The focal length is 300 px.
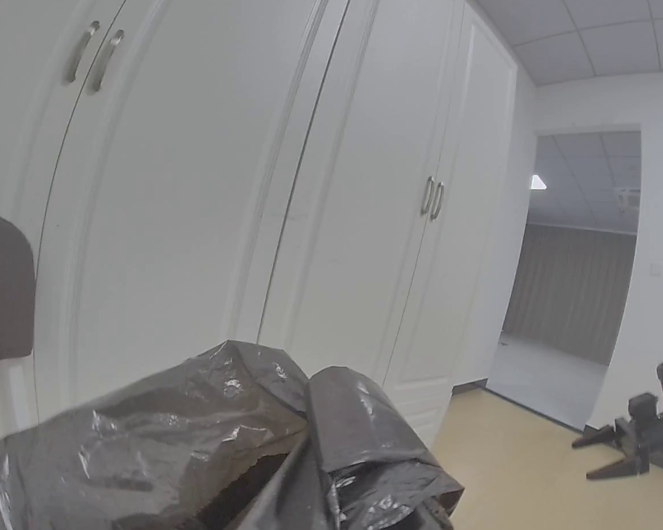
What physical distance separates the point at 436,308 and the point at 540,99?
2.77m

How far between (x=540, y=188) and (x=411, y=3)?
500.9cm

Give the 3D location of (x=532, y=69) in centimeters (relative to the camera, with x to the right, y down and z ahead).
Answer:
(182.0, -180.7, 208.6)

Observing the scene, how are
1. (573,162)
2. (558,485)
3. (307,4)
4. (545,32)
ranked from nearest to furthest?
(307,4) → (558,485) → (545,32) → (573,162)

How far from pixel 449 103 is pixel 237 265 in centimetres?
73.5

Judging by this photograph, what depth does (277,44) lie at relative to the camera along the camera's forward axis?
486 mm

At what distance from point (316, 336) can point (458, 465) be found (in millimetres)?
1178

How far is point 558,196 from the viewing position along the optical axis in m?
4.40

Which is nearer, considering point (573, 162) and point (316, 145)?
point (316, 145)

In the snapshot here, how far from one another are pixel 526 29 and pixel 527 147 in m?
1.01

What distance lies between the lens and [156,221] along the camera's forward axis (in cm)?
43.5

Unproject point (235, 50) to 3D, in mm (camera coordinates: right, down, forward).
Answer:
(-172, -383, 449)

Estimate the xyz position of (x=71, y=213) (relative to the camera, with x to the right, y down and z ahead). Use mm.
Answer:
(-392, -80, 360)

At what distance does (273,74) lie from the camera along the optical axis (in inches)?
19.46

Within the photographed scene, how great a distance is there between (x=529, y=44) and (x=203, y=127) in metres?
2.81

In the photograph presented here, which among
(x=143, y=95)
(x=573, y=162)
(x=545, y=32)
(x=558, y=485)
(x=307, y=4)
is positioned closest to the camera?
(x=143, y=95)

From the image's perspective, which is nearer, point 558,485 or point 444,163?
point 444,163

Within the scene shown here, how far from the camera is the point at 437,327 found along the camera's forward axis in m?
0.89

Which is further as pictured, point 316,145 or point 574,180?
point 574,180

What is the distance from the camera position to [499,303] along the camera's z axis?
89.81 inches

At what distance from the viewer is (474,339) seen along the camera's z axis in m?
2.10

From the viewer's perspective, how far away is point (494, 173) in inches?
36.99

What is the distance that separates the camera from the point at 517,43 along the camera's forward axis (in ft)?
6.15
